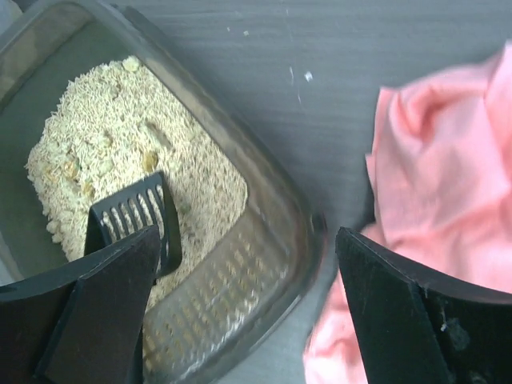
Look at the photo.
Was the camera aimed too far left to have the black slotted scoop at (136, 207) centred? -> no
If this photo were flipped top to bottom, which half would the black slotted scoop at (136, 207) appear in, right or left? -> left
